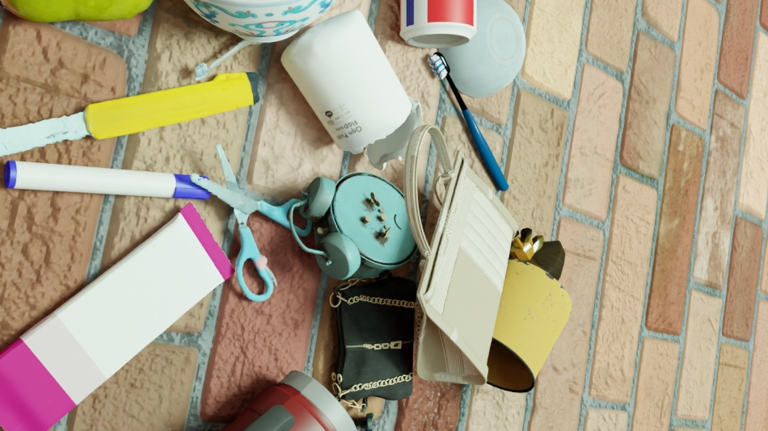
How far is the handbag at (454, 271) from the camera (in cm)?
62.1
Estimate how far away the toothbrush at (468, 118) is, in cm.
74.7
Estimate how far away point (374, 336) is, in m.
0.632
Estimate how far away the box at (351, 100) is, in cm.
62.7
